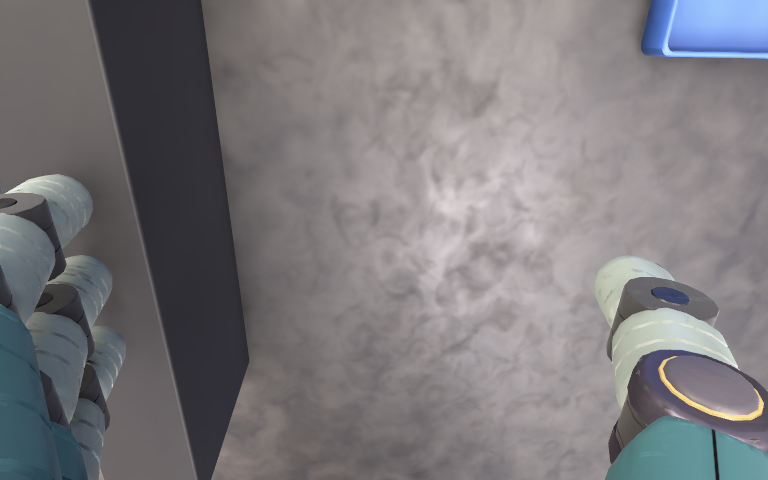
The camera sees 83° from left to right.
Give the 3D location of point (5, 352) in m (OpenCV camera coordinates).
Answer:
(-0.071, 0.021, 0.081)

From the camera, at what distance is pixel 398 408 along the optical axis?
1.563ft

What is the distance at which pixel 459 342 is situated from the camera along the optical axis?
44.5 centimetres

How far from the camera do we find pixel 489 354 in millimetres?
455

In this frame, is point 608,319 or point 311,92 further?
point 311,92

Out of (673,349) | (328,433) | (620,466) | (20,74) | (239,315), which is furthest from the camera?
(328,433)

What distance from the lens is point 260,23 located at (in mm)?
315

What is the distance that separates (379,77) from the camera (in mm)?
336

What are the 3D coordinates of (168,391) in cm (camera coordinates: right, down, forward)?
(-12.8, 9.0, 25.8)

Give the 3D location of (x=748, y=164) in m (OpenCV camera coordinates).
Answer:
(0.326, -0.067, 0.387)

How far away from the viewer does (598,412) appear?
1.641 feet

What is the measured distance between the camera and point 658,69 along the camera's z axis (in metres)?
0.35

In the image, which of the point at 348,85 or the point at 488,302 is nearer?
the point at 348,85

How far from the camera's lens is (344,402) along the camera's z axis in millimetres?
467

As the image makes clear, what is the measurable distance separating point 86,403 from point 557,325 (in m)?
0.41

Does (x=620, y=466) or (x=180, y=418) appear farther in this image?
(x=180, y=418)

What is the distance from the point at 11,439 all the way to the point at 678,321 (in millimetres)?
176

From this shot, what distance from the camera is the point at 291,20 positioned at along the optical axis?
1.037 feet

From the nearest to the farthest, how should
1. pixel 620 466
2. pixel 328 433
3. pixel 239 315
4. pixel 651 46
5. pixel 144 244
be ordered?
pixel 620 466 → pixel 144 244 → pixel 651 46 → pixel 239 315 → pixel 328 433

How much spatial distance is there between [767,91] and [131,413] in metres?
0.54

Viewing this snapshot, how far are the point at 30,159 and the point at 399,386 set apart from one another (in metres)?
0.37

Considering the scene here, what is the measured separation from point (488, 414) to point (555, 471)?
138 millimetres

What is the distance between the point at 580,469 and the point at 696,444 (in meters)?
0.53
